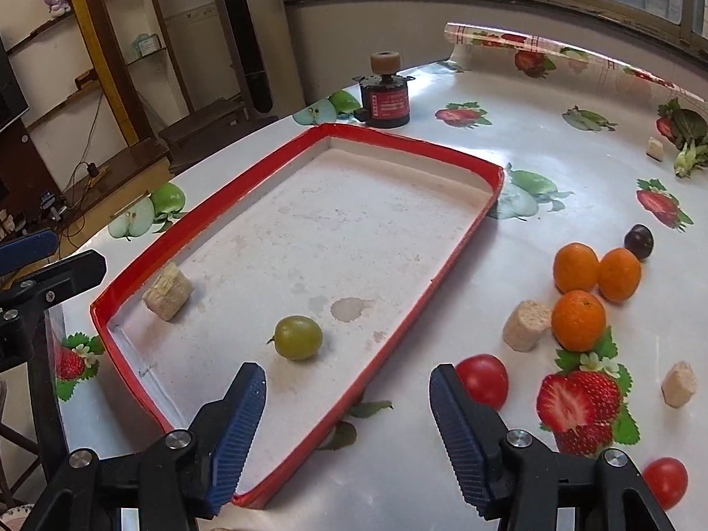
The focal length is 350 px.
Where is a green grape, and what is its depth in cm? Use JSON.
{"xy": [299, 336], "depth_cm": 19.3}
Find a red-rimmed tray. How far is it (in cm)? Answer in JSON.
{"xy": [347, 227], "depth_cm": 27.7}
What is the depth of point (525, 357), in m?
0.186
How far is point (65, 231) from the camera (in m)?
1.265
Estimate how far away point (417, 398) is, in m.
0.182
